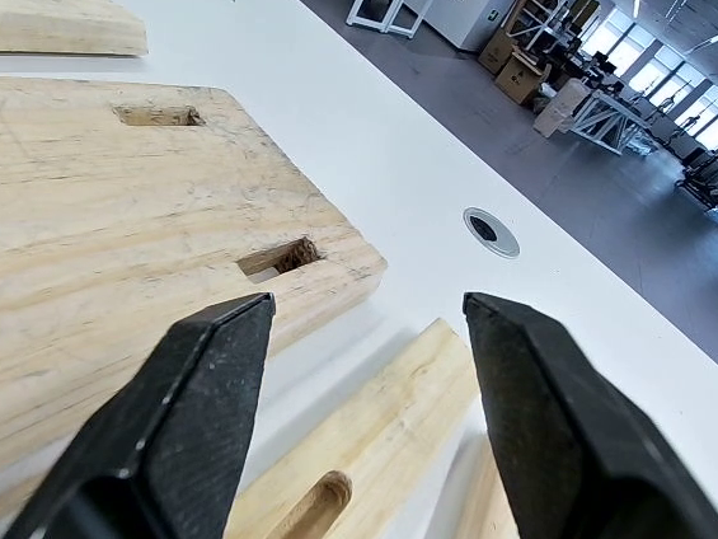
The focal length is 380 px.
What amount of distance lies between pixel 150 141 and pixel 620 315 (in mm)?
379

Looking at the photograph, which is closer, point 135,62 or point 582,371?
point 582,371

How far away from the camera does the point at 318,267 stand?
6.36 inches

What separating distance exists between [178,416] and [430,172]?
1.046 ft

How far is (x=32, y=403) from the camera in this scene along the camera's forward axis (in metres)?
0.09

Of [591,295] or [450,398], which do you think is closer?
[450,398]

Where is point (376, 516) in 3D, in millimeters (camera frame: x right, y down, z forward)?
(5, 74, 113)

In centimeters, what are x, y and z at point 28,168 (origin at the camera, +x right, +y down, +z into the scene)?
(-10.5, -3.2, 12.7)

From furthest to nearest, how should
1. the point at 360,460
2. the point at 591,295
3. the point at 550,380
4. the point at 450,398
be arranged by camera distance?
the point at 591,295 > the point at 450,398 > the point at 360,460 > the point at 550,380

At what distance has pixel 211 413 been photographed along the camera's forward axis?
0.07 metres

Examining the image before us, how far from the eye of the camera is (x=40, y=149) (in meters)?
0.13

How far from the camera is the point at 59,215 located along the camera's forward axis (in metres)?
0.12

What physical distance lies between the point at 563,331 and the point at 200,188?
0.14 m

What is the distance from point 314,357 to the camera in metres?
0.16

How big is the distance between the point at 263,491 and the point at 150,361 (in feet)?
0.20

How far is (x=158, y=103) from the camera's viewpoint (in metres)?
0.18

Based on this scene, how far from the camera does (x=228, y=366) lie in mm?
77

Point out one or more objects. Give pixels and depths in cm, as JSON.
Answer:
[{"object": "board", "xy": [97, 245], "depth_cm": 12.1}]
